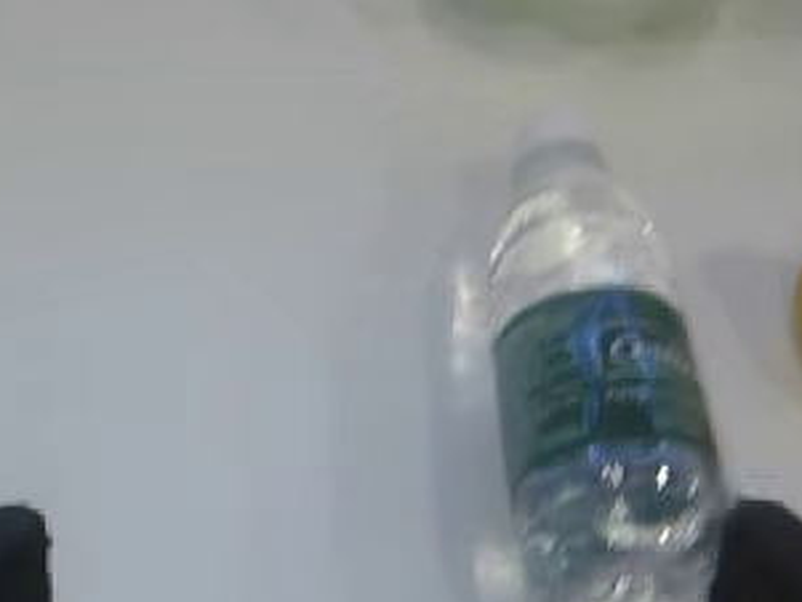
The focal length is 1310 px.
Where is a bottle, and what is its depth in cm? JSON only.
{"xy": [619, 502], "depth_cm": 34.1}
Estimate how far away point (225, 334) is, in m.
0.44
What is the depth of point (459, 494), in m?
0.40
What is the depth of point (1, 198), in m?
0.48
